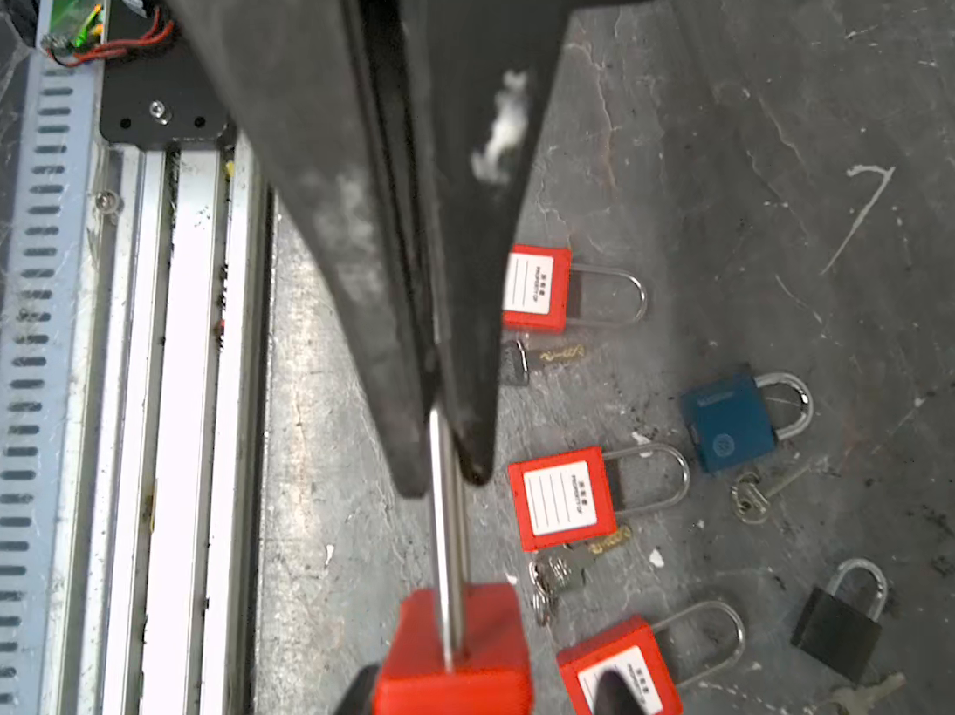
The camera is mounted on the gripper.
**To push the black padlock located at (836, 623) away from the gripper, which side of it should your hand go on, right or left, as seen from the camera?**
left

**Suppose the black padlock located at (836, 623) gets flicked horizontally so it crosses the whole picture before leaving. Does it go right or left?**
left

